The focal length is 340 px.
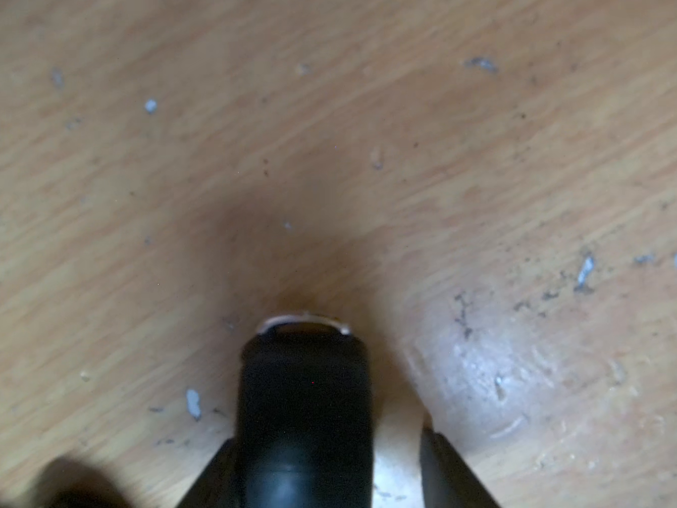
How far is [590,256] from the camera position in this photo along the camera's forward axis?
0.294 ft

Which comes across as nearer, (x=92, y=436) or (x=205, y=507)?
(x=205, y=507)

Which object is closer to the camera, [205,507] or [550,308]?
[205,507]

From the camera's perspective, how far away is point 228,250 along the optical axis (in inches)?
3.42

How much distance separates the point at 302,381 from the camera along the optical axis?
0.08 meters

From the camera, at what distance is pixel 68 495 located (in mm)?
95

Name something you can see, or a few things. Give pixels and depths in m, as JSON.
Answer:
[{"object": "black plastic VW-badged car key", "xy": [307, 407], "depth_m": 0.075}]

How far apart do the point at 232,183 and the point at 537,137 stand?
7.5 cm

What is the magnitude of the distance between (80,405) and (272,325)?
6.0cm

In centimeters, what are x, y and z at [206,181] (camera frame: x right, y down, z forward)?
(-3.3, -1.7, 8.4)

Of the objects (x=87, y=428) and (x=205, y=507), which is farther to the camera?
(x=87, y=428)

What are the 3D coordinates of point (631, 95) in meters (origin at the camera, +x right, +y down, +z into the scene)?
(0.069, -0.035, 0.084)

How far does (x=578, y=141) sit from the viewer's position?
85mm

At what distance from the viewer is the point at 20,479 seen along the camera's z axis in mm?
95

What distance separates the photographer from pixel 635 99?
0.08 m

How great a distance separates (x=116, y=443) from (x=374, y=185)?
0.10 m

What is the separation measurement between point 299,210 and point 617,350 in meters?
0.09

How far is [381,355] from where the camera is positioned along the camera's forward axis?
0.301 feet
